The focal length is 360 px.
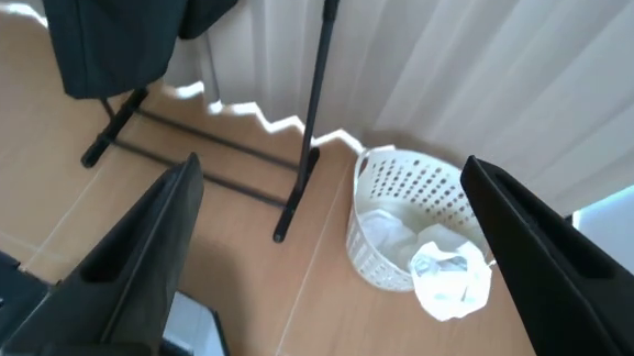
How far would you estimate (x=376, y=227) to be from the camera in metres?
1.216

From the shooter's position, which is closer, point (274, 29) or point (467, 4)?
point (467, 4)

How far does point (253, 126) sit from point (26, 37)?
1.038 metres

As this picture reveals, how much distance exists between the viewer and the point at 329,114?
1328 mm

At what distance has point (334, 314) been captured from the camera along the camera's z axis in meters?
1.128

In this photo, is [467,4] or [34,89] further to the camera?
[34,89]

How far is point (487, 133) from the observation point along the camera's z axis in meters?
1.134

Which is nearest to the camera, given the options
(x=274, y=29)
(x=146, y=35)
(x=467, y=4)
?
(x=146, y=35)

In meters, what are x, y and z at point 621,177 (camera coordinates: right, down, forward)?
(0.924, -0.002, 1.085)

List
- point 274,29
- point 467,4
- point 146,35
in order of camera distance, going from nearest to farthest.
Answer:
point 146,35, point 467,4, point 274,29

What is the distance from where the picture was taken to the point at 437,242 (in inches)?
36.08

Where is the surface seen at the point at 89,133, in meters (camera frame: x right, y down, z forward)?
(-0.835, -0.163, 1.274)

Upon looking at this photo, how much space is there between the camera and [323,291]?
1156 mm

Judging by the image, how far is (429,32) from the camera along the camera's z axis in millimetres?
919

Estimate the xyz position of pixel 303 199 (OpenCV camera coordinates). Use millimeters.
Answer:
(-47, 80, 1299)

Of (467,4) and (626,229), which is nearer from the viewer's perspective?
(467,4)

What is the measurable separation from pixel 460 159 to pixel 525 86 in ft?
1.247

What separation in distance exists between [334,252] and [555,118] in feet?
2.526

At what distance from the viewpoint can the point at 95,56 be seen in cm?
59.9

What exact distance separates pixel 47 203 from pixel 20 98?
1.607 feet

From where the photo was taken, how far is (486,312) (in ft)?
3.954

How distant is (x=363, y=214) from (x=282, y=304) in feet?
1.316

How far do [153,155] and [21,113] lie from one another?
1.712 feet
